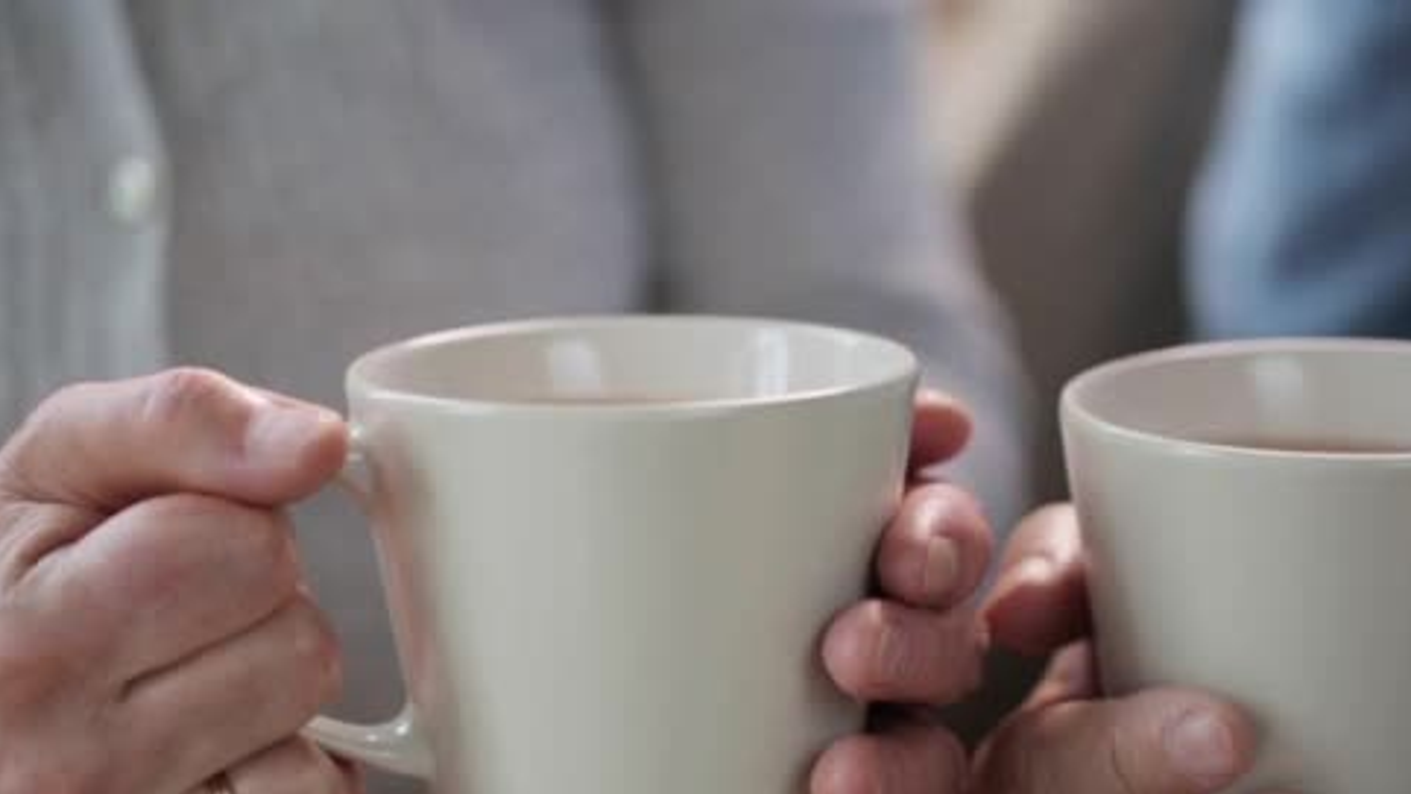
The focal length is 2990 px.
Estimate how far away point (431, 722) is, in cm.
47.7
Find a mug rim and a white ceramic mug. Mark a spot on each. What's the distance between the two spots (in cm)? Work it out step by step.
Mug rim: pixel (627, 408), depth ~ 43.7 cm
White ceramic mug: pixel (624, 616), depth ~ 44.8 cm
Offset in the image plane ~ 3.1 cm
Depth offset = 44.8 - 43.7 = 1.1 cm
Straight-line distance = sqrt(offset in the image plane**2 + depth offset**2) = sqrt(3.1**2 + 1.1**2) = 3.3 cm
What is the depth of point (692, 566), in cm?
44.7
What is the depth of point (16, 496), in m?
0.47
